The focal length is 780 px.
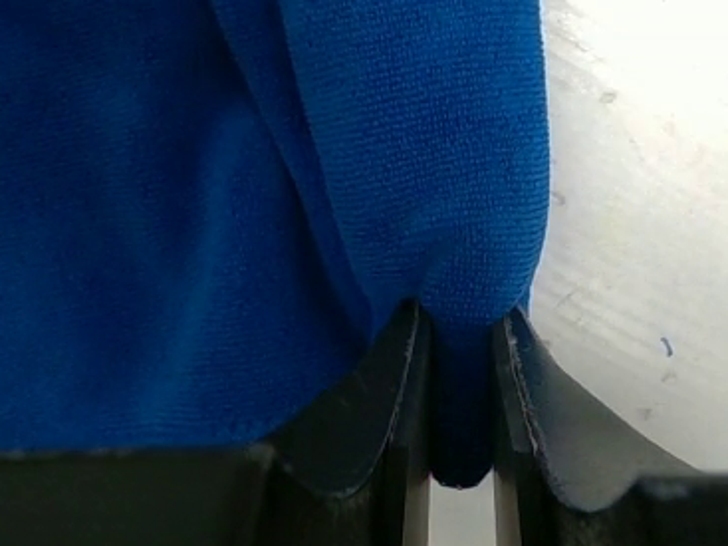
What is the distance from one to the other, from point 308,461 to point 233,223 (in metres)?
0.090

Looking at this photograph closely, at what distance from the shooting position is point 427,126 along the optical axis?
13.2cm

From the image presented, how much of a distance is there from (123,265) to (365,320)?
0.054 metres

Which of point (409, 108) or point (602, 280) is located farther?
point (602, 280)

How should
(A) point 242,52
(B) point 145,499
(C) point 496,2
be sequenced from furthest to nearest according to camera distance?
(A) point 242,52
(C) point 496,2
(B) point 145,499

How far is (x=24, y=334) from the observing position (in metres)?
0.180

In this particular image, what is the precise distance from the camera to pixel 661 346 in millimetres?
181

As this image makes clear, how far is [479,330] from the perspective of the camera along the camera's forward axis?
0.440ft

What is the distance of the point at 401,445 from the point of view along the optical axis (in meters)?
0.084

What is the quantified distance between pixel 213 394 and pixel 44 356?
0.134 ft

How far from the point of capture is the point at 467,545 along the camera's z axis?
197mm

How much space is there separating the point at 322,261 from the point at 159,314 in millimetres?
38

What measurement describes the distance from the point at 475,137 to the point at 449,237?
1.8cm

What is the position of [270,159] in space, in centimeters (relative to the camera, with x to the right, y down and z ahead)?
(-1.8, -2.3, 16.0)

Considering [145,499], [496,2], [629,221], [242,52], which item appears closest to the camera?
[145,499]

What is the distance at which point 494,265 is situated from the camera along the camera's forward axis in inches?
5.24

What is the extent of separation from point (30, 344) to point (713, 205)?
155mm

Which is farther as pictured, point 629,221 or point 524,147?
point 629,221

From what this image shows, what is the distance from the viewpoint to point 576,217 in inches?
6.82

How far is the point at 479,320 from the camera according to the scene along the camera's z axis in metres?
0.134

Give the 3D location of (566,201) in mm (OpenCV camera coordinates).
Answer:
(46, -16, 172)

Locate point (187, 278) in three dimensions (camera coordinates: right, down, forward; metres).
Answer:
(-0.036, 0.001, 0.169)
